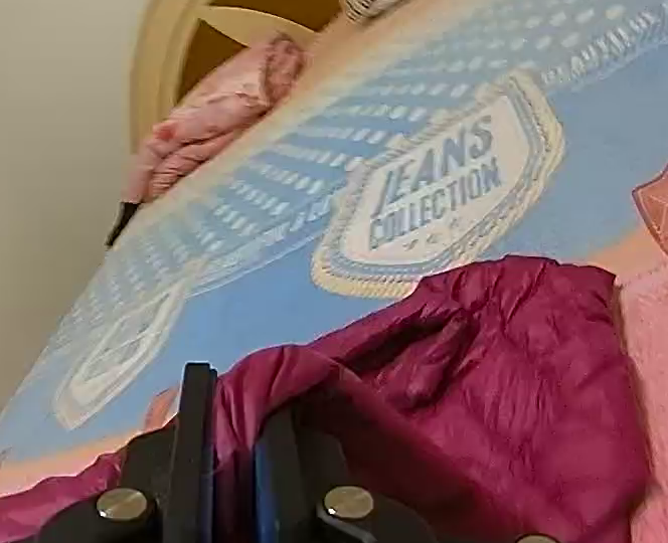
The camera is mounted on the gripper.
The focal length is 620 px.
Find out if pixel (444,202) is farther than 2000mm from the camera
no
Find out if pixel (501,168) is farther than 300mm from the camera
yes
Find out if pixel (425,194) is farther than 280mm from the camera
yes
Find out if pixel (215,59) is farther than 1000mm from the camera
yes
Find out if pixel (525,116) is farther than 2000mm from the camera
no
